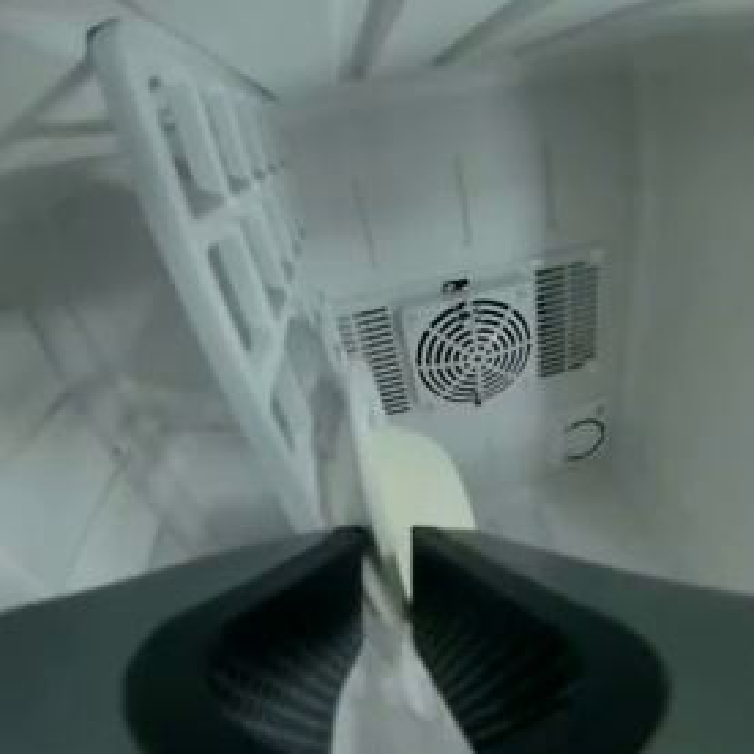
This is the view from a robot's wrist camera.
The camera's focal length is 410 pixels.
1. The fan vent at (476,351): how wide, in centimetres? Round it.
8 cm
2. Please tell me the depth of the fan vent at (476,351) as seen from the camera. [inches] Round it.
10 in
